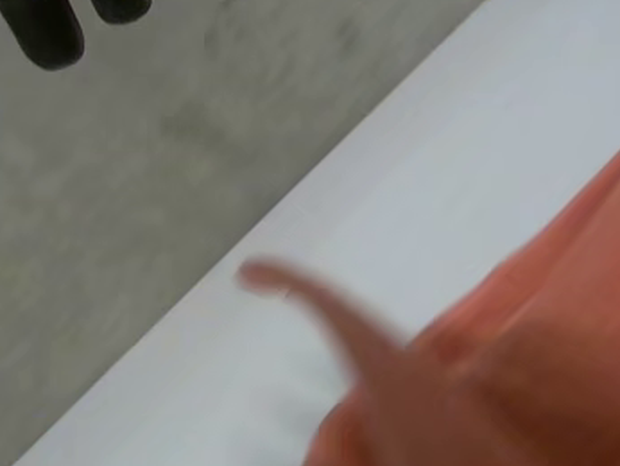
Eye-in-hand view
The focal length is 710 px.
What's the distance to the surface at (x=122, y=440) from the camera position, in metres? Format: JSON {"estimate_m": 0.435}
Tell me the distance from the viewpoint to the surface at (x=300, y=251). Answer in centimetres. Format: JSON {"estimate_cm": 49.0}
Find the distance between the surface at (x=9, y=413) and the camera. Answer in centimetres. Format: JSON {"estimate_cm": 55.9}
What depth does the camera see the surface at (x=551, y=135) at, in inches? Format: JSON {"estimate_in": 14.2}
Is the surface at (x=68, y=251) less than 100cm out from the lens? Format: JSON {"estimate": true}
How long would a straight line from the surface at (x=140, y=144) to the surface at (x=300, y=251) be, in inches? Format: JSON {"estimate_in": 7.7}
